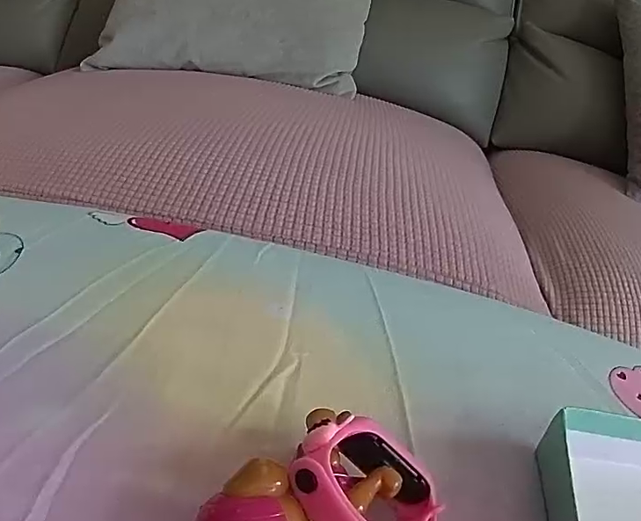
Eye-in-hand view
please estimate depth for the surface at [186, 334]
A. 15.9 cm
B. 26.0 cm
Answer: B.
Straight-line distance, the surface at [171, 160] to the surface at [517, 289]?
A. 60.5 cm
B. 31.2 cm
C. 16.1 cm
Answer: B.
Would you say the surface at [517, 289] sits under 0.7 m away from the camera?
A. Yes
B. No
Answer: A.
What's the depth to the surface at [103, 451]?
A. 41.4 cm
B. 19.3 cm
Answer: B.
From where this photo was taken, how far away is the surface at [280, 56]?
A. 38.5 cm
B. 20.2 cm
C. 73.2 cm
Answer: C.
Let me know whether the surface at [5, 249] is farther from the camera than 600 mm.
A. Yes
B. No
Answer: B.
